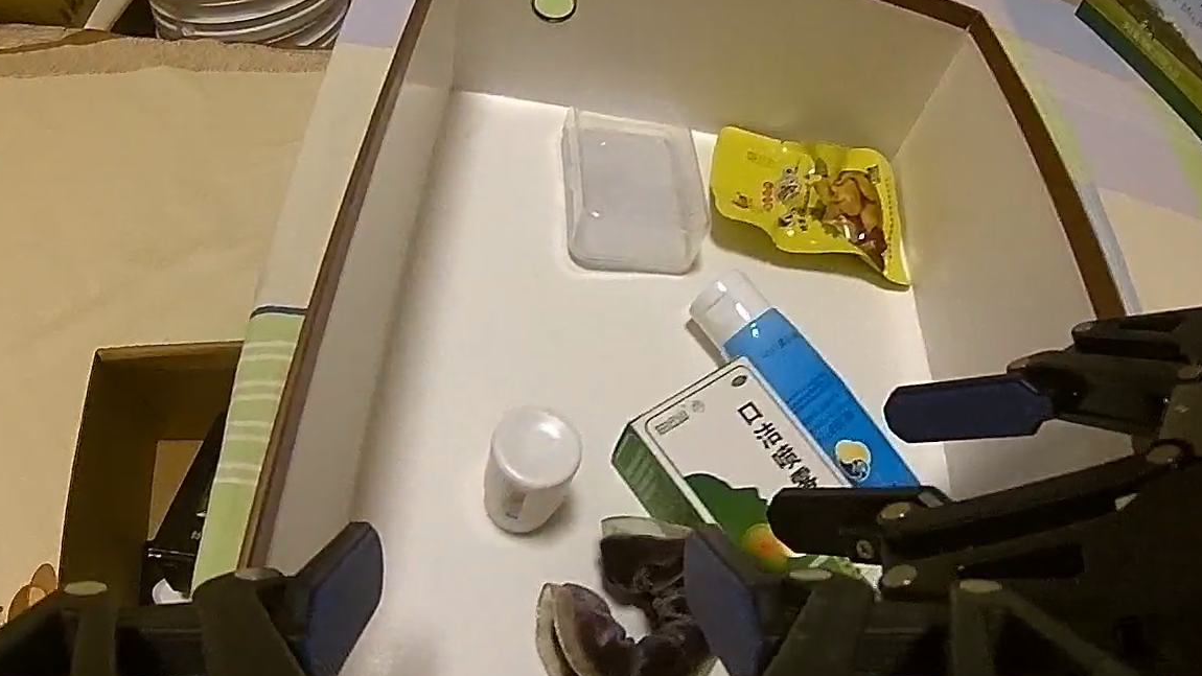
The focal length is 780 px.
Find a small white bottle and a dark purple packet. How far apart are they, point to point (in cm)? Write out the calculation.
Small white bottle: pixel (530, 471), depth ~ 22.4 cm
Dark purple packet: pixel (648, 669), depth ~ 21.0 cm
Gap across the image ~ 6.6 cm
Depth gap = 22.4 - 21.0 = 1.4 cm
Distance = sqrt(gap across the image**2 + depth gap**2) = sqrt(6.6**2 + 1.4**2) = 6.7 cm
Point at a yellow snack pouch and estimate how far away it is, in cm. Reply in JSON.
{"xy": [815, 200], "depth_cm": 34.6}
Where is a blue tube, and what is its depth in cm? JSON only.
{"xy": [784, 346], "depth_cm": 28.9}
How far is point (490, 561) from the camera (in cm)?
25.6
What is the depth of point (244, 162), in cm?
69.0
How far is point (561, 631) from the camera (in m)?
0.217
